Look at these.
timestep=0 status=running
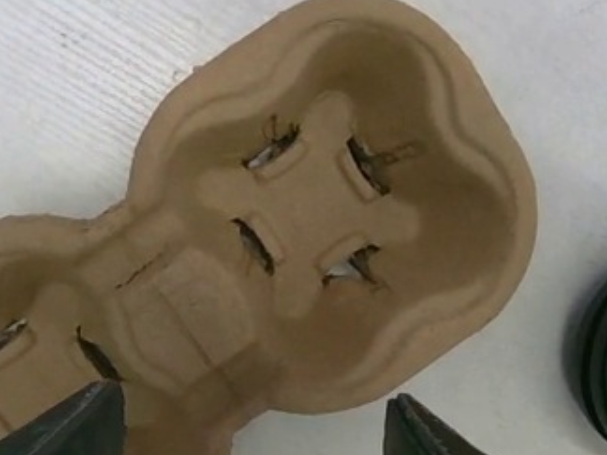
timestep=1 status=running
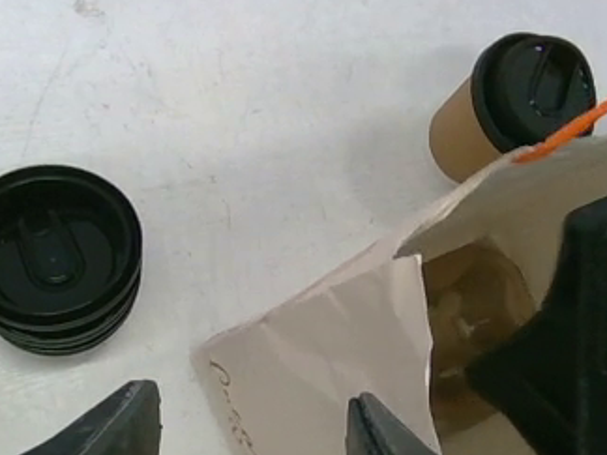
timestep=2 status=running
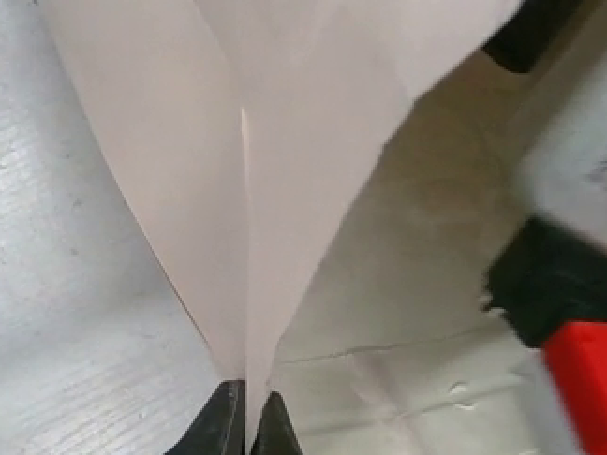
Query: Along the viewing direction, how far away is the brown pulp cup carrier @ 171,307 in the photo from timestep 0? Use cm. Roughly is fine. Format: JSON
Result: {"value_cm": 20}
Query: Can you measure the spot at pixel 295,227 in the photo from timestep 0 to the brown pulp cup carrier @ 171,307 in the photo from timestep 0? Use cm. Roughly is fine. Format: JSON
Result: {"value_cm": 6}
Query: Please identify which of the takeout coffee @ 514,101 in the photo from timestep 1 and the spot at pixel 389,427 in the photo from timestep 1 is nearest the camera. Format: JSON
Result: {"value": "spot at pixel 389,427 in the photo from timestep 1"}
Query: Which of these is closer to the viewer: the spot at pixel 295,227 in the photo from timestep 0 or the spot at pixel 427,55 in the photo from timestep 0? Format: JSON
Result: {"value": "spot at pixel 427,55 in the photo from timestep 0"}
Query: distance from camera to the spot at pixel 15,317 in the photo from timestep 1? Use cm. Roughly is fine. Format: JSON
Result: {"value_cm": 34}
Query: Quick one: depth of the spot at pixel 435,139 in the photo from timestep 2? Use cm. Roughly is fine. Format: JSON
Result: {"value_cm": 29}
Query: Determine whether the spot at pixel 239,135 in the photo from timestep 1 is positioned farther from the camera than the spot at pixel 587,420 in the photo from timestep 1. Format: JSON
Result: {"value": true}
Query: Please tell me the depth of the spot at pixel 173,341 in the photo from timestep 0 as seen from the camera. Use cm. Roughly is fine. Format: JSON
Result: {"value_cm": 20}
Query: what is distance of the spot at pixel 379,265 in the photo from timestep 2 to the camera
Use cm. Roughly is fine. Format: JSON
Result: {"value_cm": 28}
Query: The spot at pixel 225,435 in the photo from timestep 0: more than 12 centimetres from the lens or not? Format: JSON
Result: {"value": true}
